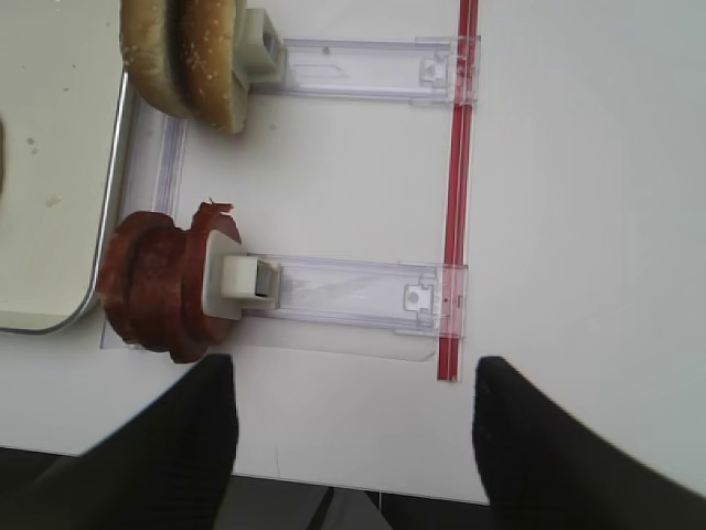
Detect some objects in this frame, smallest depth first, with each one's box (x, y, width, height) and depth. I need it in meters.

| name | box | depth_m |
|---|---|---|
| red strip | [438, 0, 41, 381] | 0.278 |
| clear plastic rail | [246, 256, 221, 82] | 0.285 |
| clear plastic rail | [250, 38, 228, 67] | 0.305 |
| metal tray | [0, 0, 132, 333] | 0.320 |

